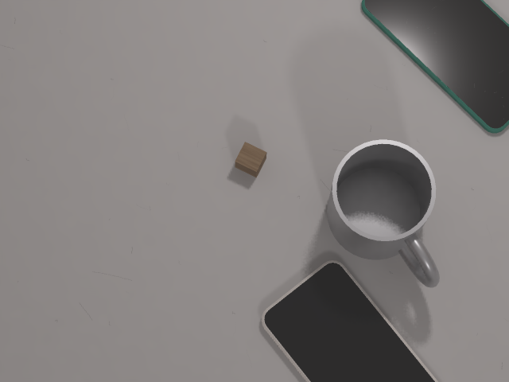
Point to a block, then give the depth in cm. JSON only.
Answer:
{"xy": [250, 159], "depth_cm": 108.5}

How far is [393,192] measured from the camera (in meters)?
1.096

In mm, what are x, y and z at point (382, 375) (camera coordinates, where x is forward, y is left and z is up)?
(1064, -91, -132)

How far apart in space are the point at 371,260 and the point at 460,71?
0.517ft

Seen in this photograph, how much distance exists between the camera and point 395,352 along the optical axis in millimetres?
1068

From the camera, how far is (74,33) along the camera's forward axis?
3.696 feet

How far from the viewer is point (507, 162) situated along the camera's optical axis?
1.105m

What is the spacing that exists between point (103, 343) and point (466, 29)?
14.06 inches

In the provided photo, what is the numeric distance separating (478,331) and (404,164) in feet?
0.439

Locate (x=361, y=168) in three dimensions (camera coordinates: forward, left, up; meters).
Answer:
(1.094, -0.079, 0.017)

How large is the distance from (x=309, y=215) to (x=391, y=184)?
2.55 inches

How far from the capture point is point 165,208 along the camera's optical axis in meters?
1.098

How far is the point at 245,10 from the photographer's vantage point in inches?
44.49

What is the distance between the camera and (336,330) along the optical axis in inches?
42.16

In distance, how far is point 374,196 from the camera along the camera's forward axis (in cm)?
109.6
